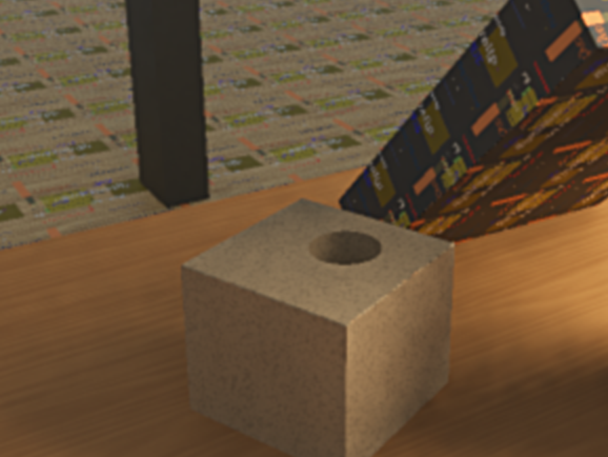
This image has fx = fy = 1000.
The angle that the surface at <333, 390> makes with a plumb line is 0°.
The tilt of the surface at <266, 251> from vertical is 90°.
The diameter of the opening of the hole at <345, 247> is 3.1 centimeters.
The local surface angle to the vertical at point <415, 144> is 0°.
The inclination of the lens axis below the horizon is 26°.
